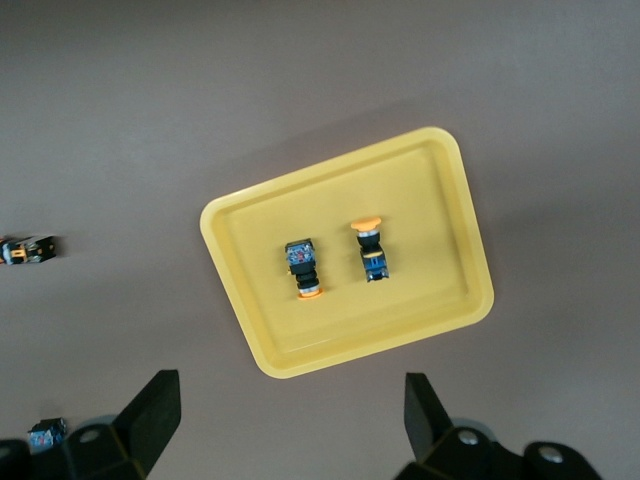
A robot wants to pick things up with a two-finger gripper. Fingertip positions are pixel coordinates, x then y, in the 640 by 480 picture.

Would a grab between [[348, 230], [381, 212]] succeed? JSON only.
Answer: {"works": true}

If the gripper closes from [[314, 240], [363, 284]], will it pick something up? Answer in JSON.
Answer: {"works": false, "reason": "slips"}

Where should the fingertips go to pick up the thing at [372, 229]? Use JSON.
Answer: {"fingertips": [[351, 251], [388, 242]]}

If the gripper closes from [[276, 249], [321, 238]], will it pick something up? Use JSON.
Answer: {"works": true}

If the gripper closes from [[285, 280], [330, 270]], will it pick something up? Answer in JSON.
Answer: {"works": true}

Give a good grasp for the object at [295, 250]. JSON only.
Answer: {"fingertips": [[285, 270], [324, 262]]}

